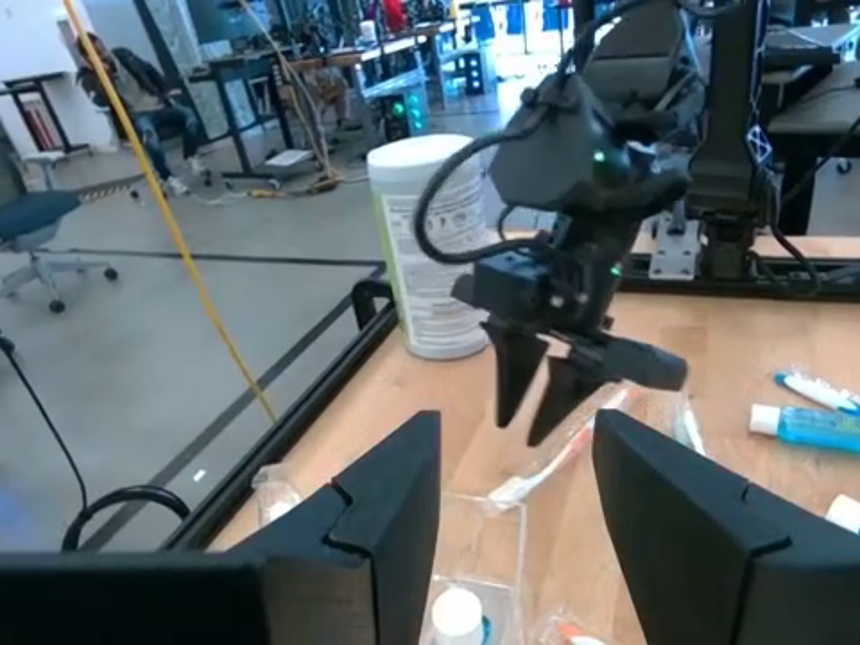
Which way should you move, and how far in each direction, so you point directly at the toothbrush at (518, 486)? Right 3.3 centimeters and down 21.6 centimeters.
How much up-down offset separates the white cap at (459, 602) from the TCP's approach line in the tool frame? Down 15.6 centimeters.
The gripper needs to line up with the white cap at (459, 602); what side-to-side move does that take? Left 1.1 centimeters.
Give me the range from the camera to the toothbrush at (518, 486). 45.4 centimeters.
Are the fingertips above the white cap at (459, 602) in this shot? Yep.
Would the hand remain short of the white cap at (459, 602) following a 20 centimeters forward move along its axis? Nope.
